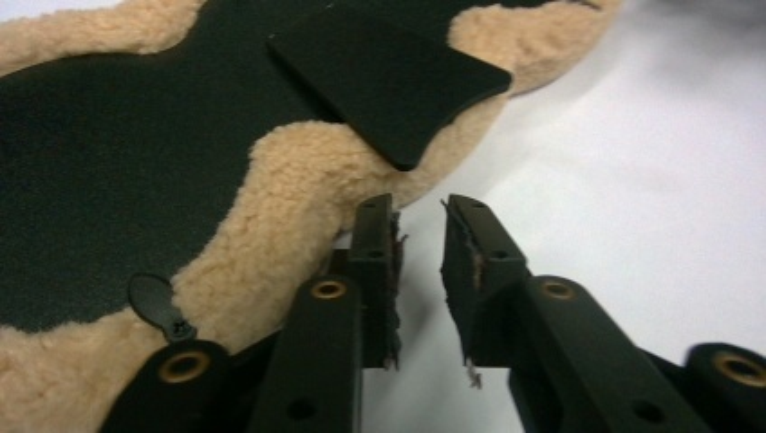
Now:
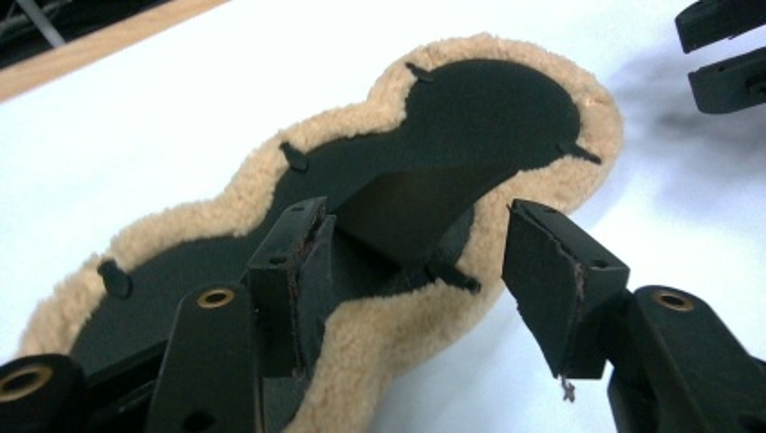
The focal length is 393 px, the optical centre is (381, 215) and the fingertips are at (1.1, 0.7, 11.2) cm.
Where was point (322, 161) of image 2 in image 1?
out of view
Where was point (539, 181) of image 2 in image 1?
[529, 18]
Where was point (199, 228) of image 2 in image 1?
[91, 38]
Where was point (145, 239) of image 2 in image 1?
[8, 43]
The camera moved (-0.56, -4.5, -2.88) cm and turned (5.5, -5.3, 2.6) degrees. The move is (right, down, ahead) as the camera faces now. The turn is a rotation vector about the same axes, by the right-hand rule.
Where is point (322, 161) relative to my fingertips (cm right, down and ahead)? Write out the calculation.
Match in image 1: out of view, so can't triangulate
Estimated depth ≈ 18.7 cm
Right of the camera = (x − centre x) × depth ÷ focal length = (322 − 381) × 18.7 ÷ 393 = -2.8 cm
Down from the camera = (y − centre y) × depth ÷ focal length = (161 − 215) × 18.7 ÷ 393 = -2.6 cm
Offset = (right, down, depth) − fingertips = (-2.8, -2.6, 18.7) − (1.1, 0.7, 11.2) = (-3.9, -3.3, 7.5) cm
Would the fingertips close on that exact spot? no
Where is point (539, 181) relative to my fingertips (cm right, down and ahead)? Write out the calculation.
Match in image 1: (529, 18)
Lens distortion: small
Corrected for the turn = (529, 18) rotated by (-5.5, 5.3, -2.6) degrees = (556, 50)
Disparity in y = 50 − 181 = -131 px
Pixels from centre = 50 − 215 = -165 px
Depth = (focal length × move down − pixels from centre × move ahead) ÷ disparity = (393 × (-4.5) − (-165) × (-2.88)) ÷ (-131) = (-1768.5 − 475.2) ÷ (-131) = -2243.7 ÷ (-131) = 17.1 cm
Right of the camera = (x − centre x) × depth ÷ focal length = (539 − 381) × 17.1 ÷ 393 = 6.9 cm
Down from the camera = (y − centre y) × depth ÷ focal length = (181 − 215) × 17.1 ÷ 393 = -1.5 cm
Offset = (right, down, depth) − fingertips = (6.9, -1.5, 17.1) − (1.1, 0.7, 11.2) = (5.8, -2.2, 5.9) cm
Would the fingertips close on that exact spot? no
